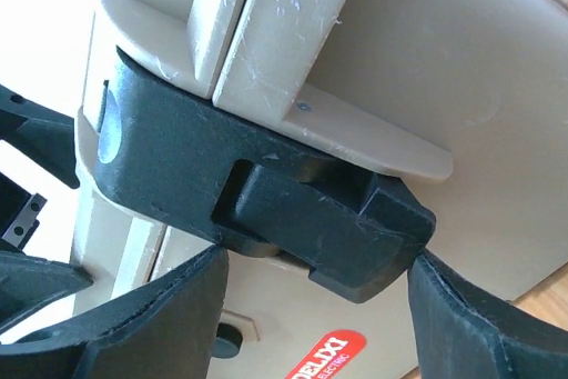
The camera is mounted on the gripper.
- In a selfie-style mirrored version of this photo, is the black latch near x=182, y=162 on the right side?
- Yes.
- To centre the black latch by extending the frame, which side should I extend, right or left?
- Left.
